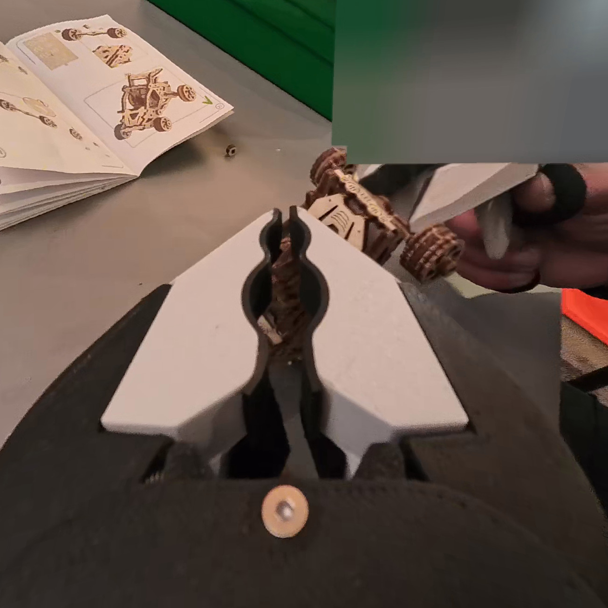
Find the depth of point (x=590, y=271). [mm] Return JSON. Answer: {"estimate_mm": 235}
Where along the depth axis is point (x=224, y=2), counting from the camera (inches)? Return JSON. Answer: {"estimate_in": 12}
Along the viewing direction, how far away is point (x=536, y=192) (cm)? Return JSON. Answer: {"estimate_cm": 17}
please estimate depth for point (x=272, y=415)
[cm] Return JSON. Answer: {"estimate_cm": 20}
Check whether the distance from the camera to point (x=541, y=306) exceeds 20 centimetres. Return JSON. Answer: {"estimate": true}
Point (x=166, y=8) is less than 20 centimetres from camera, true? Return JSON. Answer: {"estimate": false}
